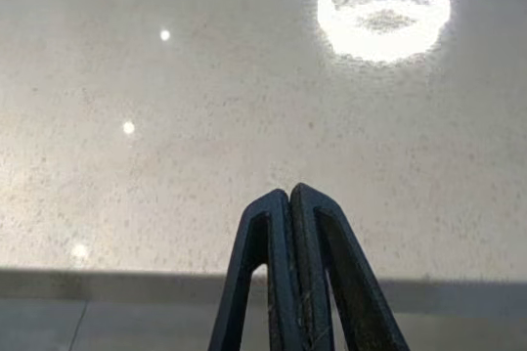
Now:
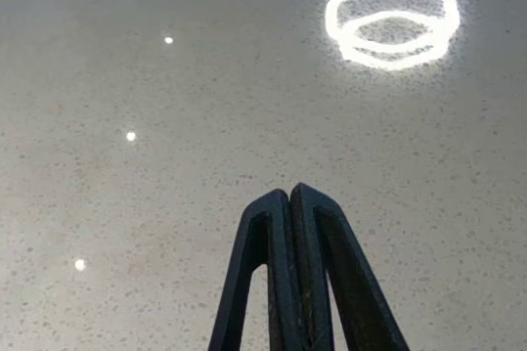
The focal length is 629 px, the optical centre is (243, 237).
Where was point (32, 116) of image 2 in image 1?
[44, 58]
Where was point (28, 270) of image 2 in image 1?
[44, 175]
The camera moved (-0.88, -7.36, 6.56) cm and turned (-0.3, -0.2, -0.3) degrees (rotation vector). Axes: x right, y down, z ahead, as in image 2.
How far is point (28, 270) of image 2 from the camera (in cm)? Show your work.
Match in image 1: (44, 175)
Lens distortion: small
With the camera's turn undone = (44, 175) rotated by (0.3, 0.2, 0.3) degrees = (47, 171)
Disparity in y = 171 - 270 = -99 px
Pixels from centre = 171 - 237 = -66 px
Depth = (focal length * move down - pixels from centre * move ahead) / disparity = (629 * (-7.36) - (-66) * 6.56) / (-99) = (-4629.44 - (-432.96)) / (-99) = -4196.48 / (-99) = 42.4 cm
